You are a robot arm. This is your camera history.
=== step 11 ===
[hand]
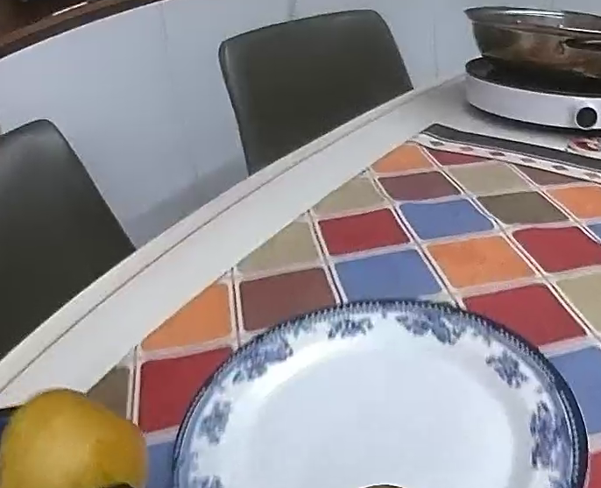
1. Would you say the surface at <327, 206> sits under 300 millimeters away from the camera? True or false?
false
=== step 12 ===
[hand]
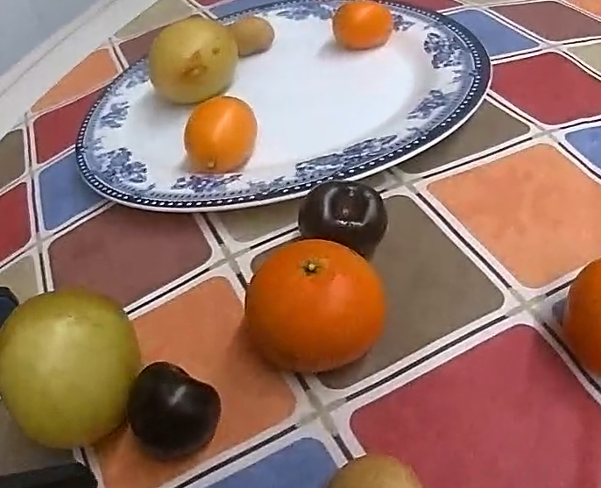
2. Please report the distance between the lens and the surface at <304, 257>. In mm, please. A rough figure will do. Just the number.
155
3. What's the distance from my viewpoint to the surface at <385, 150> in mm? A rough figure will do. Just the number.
215
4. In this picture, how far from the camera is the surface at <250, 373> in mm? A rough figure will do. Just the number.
169
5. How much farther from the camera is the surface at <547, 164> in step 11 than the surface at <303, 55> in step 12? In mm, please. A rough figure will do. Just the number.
246
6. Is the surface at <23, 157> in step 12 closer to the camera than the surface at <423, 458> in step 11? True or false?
false
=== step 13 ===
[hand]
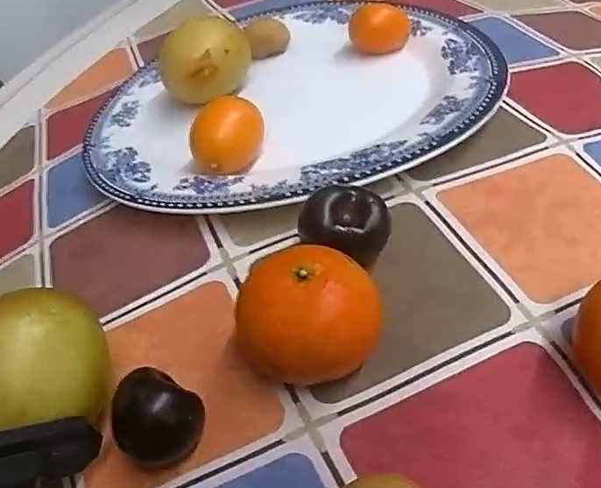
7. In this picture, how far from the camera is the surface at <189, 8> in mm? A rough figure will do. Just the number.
449
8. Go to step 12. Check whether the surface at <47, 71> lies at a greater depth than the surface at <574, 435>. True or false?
true
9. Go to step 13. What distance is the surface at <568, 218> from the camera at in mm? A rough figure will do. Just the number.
186
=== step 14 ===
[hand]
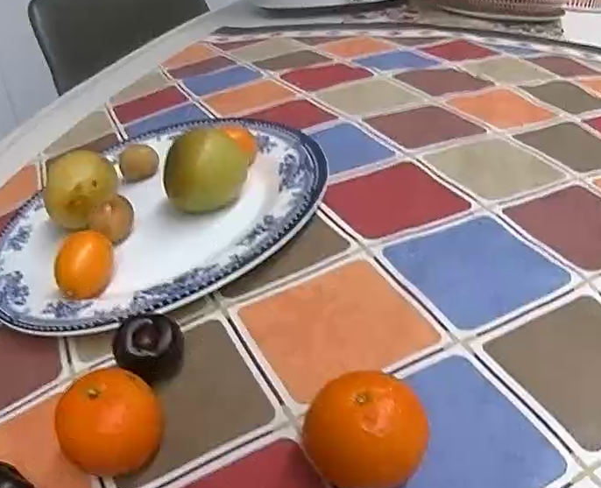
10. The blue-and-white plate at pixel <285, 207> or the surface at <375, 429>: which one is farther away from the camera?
blue-and-white plate at pixel <285, 207>
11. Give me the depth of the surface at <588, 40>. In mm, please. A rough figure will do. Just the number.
601
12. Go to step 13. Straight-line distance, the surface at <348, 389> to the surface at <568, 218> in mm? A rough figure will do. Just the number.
107
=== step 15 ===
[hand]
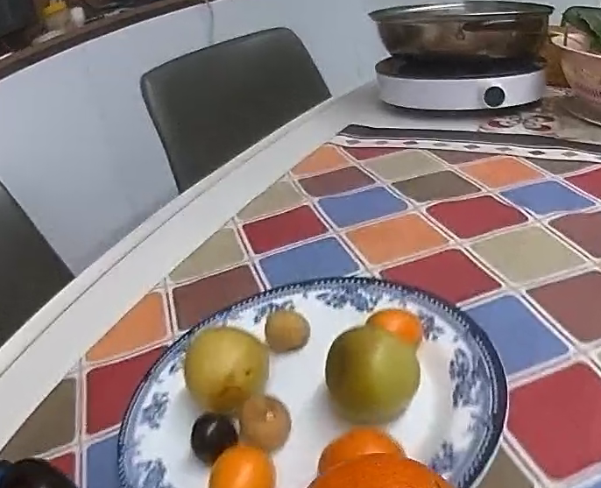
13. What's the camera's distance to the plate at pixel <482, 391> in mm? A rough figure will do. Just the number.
258
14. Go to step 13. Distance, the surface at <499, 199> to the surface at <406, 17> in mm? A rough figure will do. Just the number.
146
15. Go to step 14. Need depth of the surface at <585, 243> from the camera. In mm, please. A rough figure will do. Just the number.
255
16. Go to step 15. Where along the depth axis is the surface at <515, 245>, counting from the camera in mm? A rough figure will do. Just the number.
397
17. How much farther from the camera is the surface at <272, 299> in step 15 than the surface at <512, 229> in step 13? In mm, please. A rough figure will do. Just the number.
187
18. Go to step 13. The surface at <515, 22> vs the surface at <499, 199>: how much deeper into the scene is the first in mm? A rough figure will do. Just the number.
126
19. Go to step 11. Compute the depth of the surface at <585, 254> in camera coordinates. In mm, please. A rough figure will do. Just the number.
394
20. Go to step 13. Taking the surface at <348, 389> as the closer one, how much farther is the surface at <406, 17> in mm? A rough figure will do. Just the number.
136
